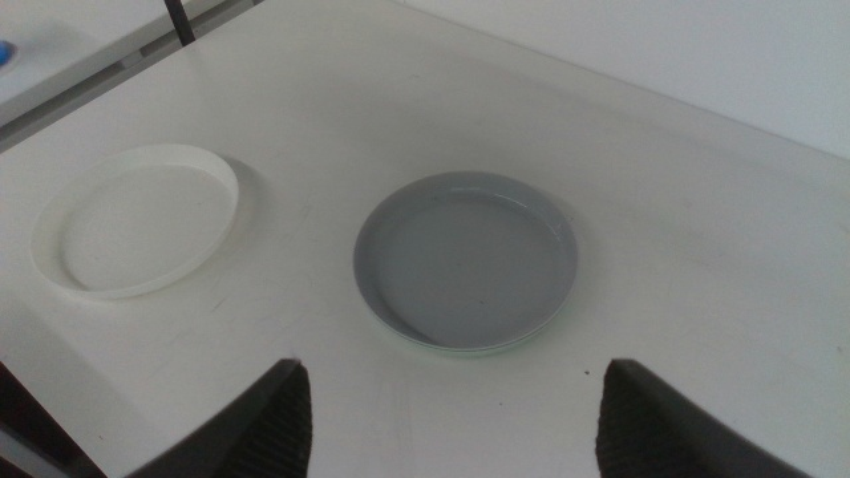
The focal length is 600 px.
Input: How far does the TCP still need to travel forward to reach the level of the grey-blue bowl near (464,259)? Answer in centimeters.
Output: Approx. 37.3 centimeters.
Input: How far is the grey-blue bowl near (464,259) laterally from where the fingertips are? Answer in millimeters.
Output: About 25 millimeters right, I think.
